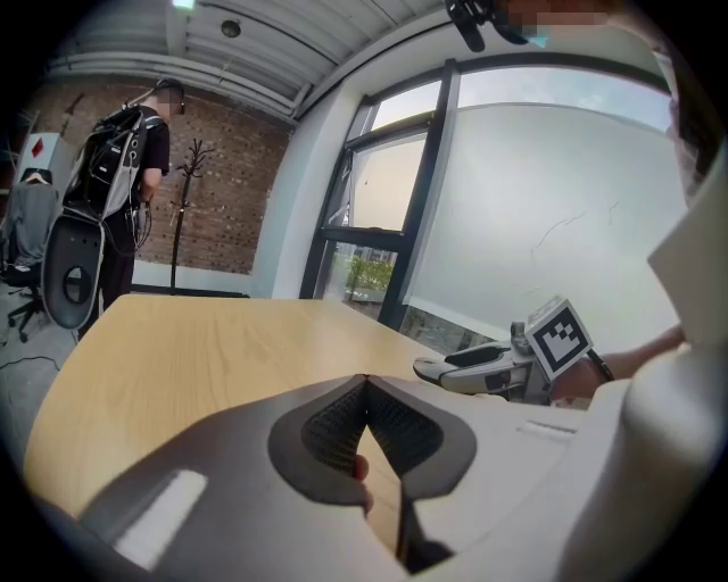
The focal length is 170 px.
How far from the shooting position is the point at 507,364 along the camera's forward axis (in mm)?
156

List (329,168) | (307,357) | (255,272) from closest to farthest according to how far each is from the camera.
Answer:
1. (307,357)
2. (329,168)
3. (255,272)

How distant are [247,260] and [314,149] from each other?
1663 mm

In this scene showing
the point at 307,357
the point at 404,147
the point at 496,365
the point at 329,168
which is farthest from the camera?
the point at 329,168

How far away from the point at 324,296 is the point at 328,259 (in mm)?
355

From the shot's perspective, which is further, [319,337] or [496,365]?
[319,337]

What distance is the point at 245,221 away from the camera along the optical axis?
1880 mm

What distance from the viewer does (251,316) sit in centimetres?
32.3

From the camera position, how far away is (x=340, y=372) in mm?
246

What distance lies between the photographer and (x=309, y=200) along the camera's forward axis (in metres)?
1.297

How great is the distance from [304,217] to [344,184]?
1.565 feet

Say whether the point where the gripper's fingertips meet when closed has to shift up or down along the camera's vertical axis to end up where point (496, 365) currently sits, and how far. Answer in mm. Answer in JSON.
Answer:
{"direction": "down", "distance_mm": 35}

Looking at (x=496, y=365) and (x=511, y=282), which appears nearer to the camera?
(x=496, y=365)

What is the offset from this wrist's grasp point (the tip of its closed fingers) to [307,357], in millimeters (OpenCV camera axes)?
(-97, 53, 148)

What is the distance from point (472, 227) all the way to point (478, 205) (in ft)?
0.393

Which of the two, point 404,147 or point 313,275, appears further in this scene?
point 313,275

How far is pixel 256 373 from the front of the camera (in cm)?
18.8

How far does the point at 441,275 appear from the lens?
795 mm

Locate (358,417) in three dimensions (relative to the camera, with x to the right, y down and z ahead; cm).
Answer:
(-0.3, 7.8, 9.2)

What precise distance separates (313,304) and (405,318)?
1.884 feet

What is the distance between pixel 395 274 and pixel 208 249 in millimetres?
2267

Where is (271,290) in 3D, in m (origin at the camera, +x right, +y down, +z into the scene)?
(-0.781, -0.007, 1.361)

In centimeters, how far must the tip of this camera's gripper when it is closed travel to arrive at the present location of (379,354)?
23.1

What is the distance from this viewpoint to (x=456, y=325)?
75.5cm

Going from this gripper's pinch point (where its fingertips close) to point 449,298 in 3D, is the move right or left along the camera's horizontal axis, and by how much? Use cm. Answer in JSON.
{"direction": "right", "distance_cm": 40.0}

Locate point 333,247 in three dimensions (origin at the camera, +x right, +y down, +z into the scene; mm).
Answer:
(-273, -409, 1554)

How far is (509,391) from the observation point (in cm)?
15.5
